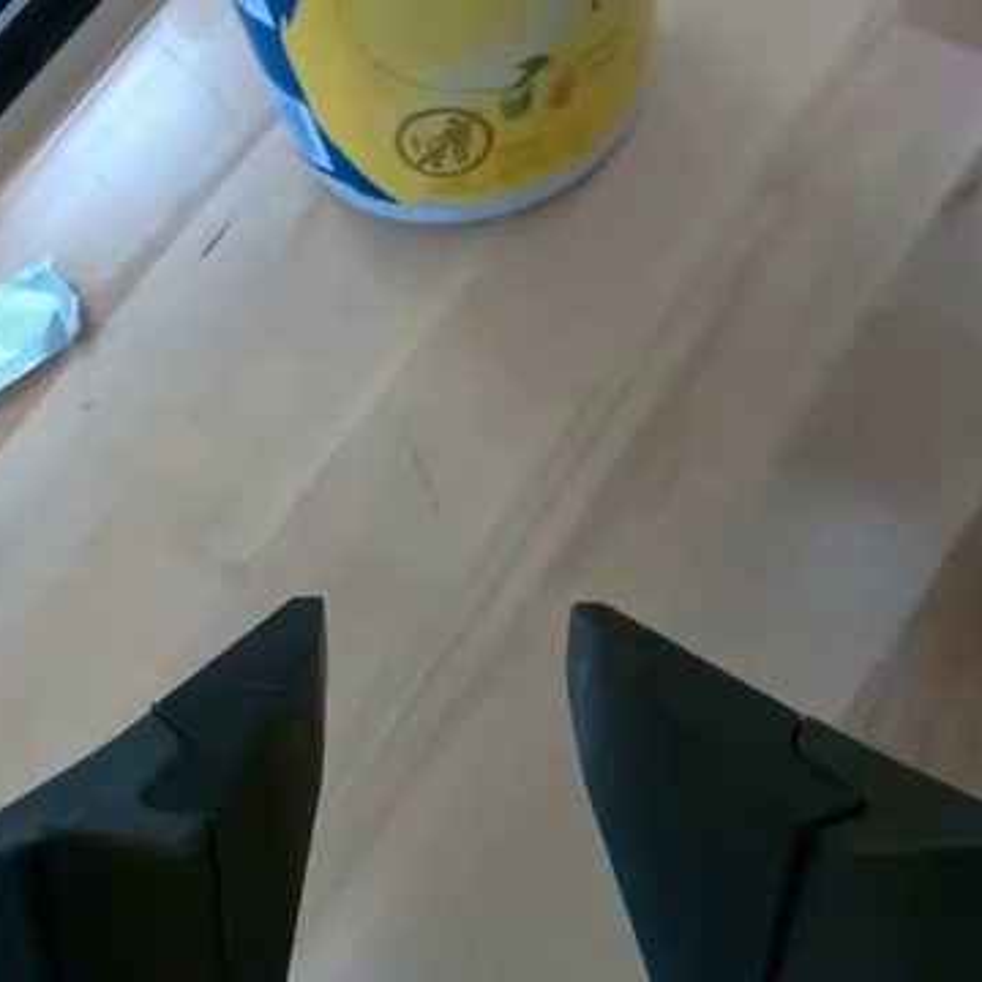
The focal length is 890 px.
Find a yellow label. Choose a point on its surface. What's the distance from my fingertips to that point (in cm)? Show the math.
Where the fingertips would meet: at (461, 653), depth ~ 11.0 cm
Yellow label: at (467, 91), depth ~ 20.0 cm
Ahead = object depth - fingertip depth = 20.0 - 11.0 = 9.0 cm
Right of the fingertips ~ 1.0 cm
Down from the fingertips ~ -11.2 cm
Straight-line distance = sqrt(ahead**2 + right**2 + down**2) = sqrt(9.0**2 + 1.0**2 + (-11.2)**2) = 14.4 cm
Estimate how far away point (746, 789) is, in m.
0.066
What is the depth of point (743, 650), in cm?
19.9
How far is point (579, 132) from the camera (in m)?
0.224
